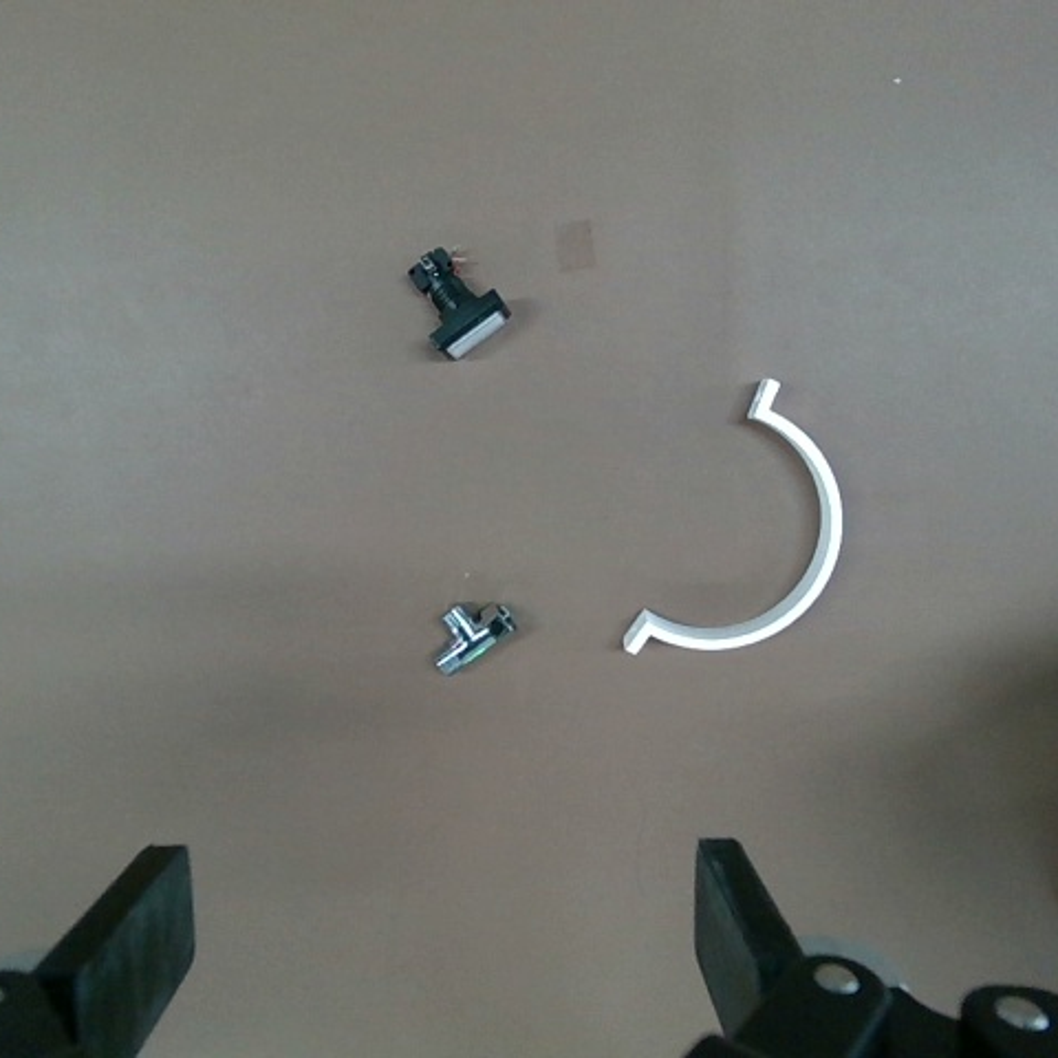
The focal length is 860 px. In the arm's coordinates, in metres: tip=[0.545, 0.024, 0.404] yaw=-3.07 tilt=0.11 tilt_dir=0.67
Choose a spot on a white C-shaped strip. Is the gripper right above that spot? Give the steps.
White C-shaped strip: at (787, 611)
Where the gripper would land: (545, 538)
Offset right in the picture ≈ 0.154 m
Offset up in the picture ≈ -0.046 m
Picture right, in the arm's axes = (cos(yaw), sin(yaw)) = (cos(-3.07), sin(-3.07)) = (-0.997, -0.072)
Picture up, in the arm's axes = (-sin(yaw), cos(yaw)) = (0.072, -0.997)
Move = offset right × picture right + offset up × picture up = 0.154 × (-0.997, -0.072) + (-0.046) × (0.072, -0.997) = (-0.157, 0.035) m
Target = tip + move = (0.545, 0.024) + (-0.157, 0.035) = (0.388, 0.059) m
Distance to move = √((-0.157)² + 0.035²) = 0.161 m
Lined up (within 0.02 m)? 0.161 ≥ 0.02, so no
